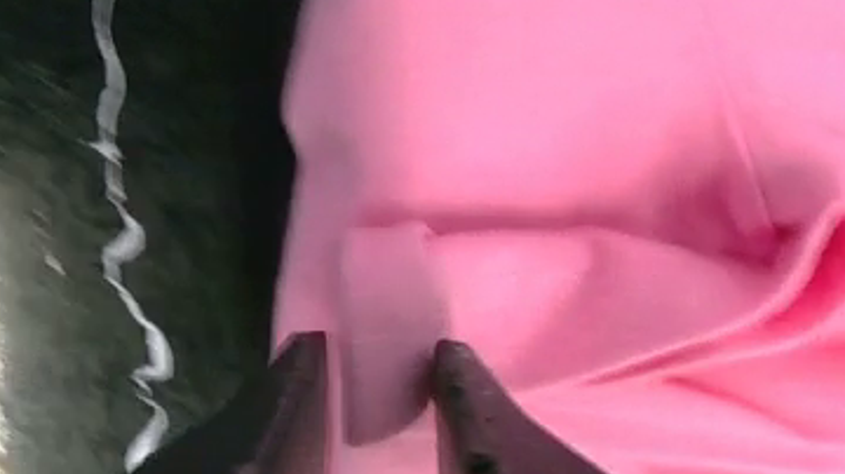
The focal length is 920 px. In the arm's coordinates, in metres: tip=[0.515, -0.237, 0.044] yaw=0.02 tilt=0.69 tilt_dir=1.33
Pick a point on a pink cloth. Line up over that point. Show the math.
Pink cloth: at (714, 97)
Spot straight below the gripper: (355, 321)
Offset right in the image ≈ 0.064 m
Offset up in the image ≈ 0.043 m
Image right, in the arm's axes = (cos(yaw), sin(yaw)) = (cos(0.02), sin(0.02)) = (1.000, 0.020)
Image up, in the arm's axes = (-sin(yaw), cos(yaw)) = (-0.020, 1.000)
Move = offset right * image right + offset up * image up = 0.064 * (1.000, 0.020) + 0.043 * (-0.020, 1.000) = (0.063, 0.044) m
Target = tip + move = (0.515, -0.237) + (0.063, 0.044) = (0.578, -0.193) m
Distance to move = sqrt(0.063^2 + 0.044^2) = 0.077 m
Lined up before moving (within 0.02 m)? 0.077 >= 0.02, so no
